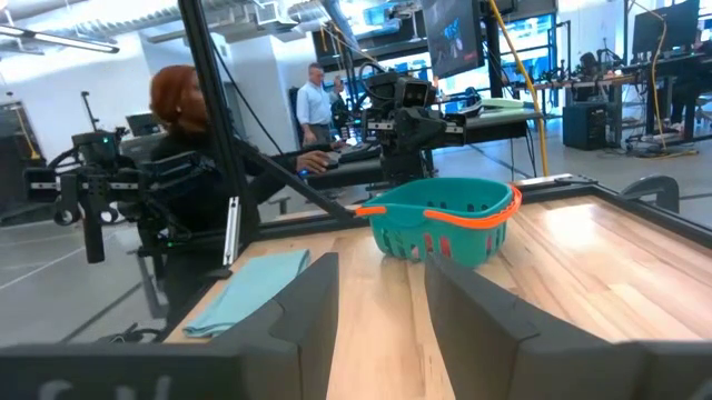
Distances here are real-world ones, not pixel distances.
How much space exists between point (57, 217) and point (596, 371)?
2.727ft

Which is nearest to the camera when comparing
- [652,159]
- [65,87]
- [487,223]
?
[487,223]

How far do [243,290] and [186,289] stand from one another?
0.560 feet

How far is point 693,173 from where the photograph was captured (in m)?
3.06

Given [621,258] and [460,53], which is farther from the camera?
[460,53]

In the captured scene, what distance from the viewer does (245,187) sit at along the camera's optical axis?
30.66 inches

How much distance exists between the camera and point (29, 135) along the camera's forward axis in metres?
4.82

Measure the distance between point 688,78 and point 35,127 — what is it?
7.81 m

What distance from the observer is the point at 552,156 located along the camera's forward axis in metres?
4.52

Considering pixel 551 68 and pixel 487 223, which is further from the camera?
pixel 551 68

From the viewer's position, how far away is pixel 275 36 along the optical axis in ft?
18.34

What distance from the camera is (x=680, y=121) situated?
3.83m

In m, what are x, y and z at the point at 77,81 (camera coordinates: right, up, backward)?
(-3.773, 1.641, -4.863)

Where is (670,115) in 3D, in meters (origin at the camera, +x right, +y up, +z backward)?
(3.401, 0.933, -3.826)

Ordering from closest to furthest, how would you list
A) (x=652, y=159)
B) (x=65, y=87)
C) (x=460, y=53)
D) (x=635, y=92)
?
(x=460, y=53)
(x=652, y=159)
(x=635, y=92)
(x=65, y=87)

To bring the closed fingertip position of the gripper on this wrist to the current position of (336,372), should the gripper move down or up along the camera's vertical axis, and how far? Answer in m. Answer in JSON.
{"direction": "down", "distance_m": 0.157}

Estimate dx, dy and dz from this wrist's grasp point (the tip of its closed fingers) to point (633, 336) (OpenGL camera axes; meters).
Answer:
(0.258, -0.111, -0.233)

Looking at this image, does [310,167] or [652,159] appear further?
[652,159]

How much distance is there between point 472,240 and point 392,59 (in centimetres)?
547.6

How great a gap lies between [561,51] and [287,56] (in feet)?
12.90

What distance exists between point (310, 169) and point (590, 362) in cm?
115.0

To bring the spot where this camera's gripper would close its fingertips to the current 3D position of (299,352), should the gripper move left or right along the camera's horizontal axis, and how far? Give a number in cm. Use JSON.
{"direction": "left", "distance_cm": 1.9}

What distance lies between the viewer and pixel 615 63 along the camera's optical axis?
4.21 metres

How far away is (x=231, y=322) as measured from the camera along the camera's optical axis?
47.7 cm

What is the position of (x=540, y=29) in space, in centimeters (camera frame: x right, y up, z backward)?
(248.0, 229.4, -474.3)

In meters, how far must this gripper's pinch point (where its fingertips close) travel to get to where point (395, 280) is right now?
0.43

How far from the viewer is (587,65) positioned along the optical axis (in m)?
4.43
